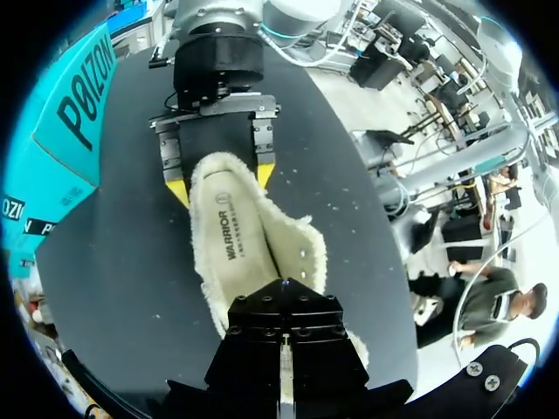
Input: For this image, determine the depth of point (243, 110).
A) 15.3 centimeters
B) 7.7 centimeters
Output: A)
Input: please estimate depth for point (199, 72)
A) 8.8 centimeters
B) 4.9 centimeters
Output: A)
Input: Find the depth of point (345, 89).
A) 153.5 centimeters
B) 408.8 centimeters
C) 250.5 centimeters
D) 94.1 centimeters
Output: A)
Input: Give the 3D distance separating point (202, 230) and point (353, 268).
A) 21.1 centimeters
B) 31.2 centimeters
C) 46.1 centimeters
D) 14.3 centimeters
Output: A)
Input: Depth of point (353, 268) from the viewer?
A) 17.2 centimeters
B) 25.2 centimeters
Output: B)
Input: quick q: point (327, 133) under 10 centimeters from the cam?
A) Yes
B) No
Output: B)
